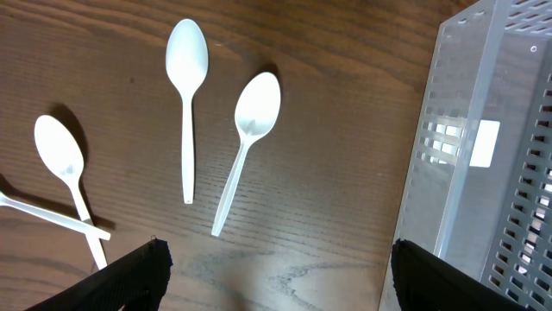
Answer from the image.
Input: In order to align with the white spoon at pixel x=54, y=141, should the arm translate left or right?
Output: Left
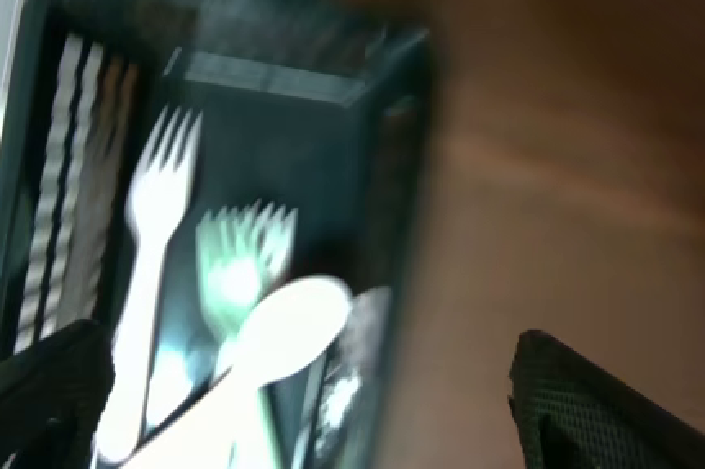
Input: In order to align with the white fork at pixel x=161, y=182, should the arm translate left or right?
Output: Left
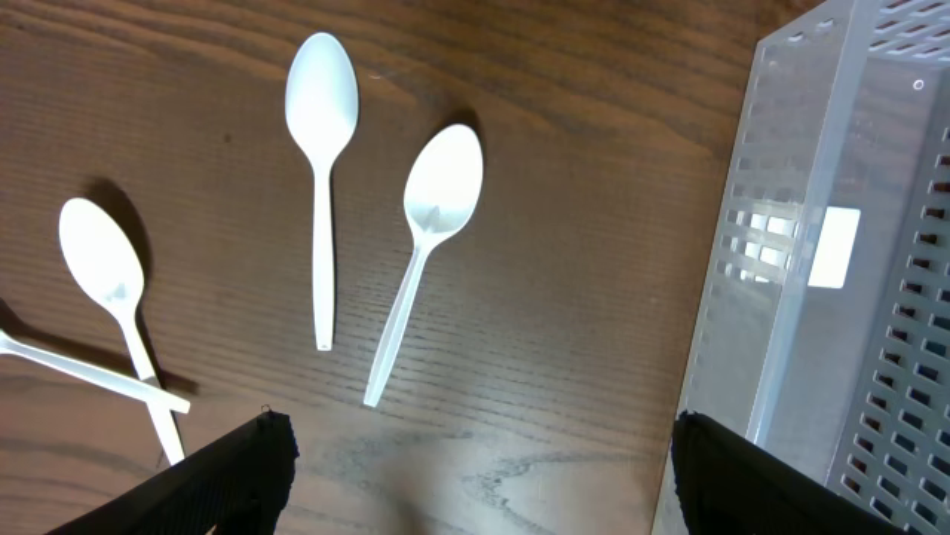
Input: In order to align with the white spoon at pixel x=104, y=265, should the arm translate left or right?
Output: Left
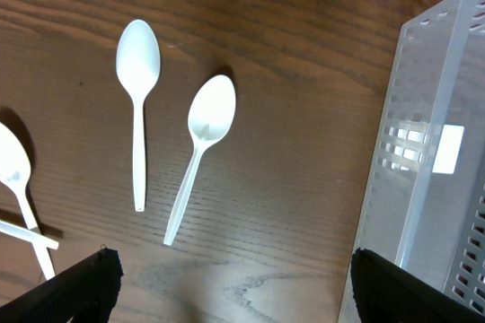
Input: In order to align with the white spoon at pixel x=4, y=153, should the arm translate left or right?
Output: Left
